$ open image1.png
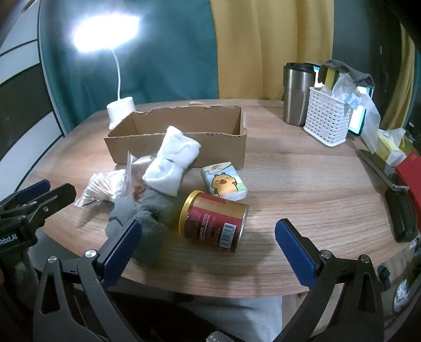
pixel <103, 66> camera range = 44.8 centimetres.
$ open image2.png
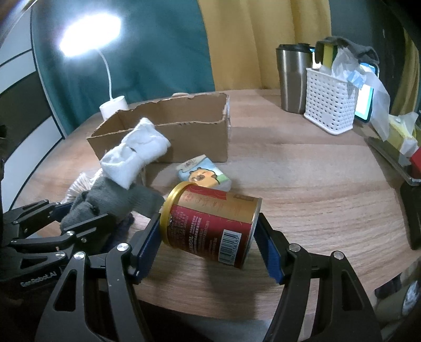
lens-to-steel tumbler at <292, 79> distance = 27.2 centimetres.
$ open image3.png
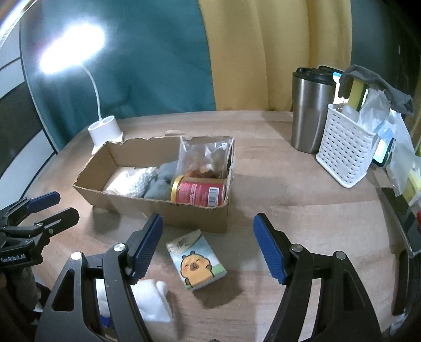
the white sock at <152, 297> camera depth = 11.9 centimetres.
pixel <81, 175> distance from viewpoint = 22.3 centimetres.
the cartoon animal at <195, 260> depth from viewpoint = 15.4 centimetres.
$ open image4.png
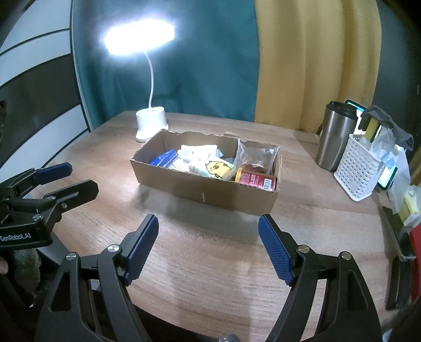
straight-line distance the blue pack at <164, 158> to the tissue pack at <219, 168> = 11.9 centimetres.
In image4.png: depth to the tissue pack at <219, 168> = 24.6 centimetres.
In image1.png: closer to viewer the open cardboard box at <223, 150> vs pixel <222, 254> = Pixel <222, 254>.
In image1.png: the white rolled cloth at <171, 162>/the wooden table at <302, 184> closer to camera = The white rolled cloth.
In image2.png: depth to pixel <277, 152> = 23.3 centimetres.
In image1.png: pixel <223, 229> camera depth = 14.1 centimetres.
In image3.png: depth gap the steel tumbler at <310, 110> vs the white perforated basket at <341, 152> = 3.2 centimetres.
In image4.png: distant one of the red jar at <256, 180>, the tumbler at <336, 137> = The tumbler.
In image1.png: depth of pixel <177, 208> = 18.0 centimetres.
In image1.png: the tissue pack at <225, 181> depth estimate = 21.5 centimetres.
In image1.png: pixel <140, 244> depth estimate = 14.3 centimetres.
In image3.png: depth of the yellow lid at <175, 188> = 18.5 centimetres.
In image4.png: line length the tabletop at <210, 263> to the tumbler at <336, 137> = 35.5 centimetres.
